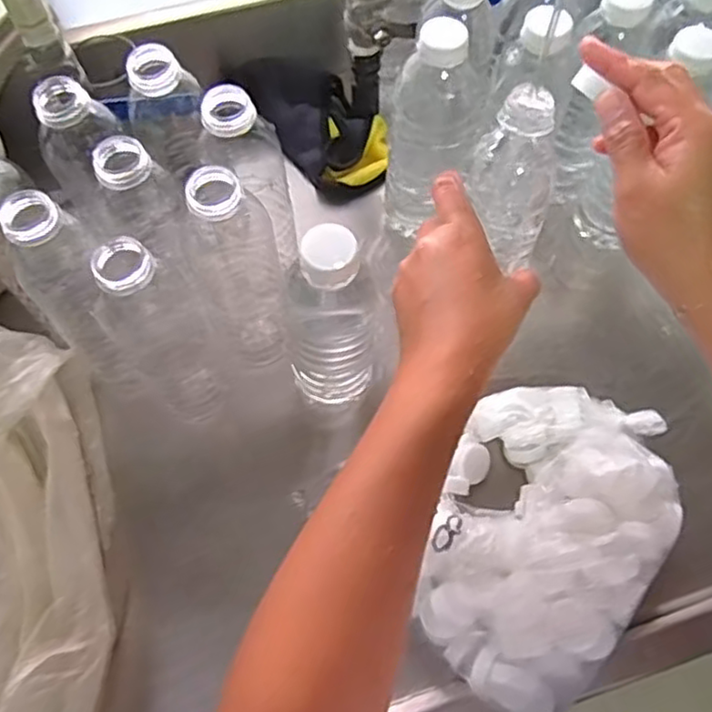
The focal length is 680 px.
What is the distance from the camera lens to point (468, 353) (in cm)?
37.2

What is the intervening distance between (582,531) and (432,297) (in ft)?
0.649

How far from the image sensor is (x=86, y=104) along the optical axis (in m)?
0.443

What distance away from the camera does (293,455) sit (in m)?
0.545

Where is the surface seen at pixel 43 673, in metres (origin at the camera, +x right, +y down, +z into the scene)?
(-0.198, 0.201, 0.431)

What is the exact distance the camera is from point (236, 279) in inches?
21.47

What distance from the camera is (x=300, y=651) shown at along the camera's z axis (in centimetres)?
30.5

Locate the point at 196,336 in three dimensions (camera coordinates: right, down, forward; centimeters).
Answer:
(-12.6, -1.5, 53.9)

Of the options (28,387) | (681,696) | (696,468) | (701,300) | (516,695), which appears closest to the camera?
(701,300)

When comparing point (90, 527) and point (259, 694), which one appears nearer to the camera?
point (259, 694)

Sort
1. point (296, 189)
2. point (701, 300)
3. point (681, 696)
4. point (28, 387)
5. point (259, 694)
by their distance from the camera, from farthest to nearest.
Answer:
1. point (681, 696)
2. point (296, 189)
3. point (28, 387)
4. point (701, 300)
5. point (259, 694)

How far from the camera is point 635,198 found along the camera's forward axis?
13.57 inches

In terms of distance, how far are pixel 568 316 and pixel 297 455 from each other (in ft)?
0.846

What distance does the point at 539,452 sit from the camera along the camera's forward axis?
1.673 ft

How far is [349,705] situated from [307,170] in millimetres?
474

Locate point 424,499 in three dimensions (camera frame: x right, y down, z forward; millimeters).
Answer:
(36, 74, 352)

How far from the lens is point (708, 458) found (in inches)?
20.91

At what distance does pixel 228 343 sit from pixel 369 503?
0.252 m

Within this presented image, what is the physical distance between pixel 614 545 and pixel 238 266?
34.1 centimetres

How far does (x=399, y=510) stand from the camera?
344mm

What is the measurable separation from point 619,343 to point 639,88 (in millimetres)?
258

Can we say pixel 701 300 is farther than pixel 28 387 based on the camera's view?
No

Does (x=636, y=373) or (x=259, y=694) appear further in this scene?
(x=636, y=373)
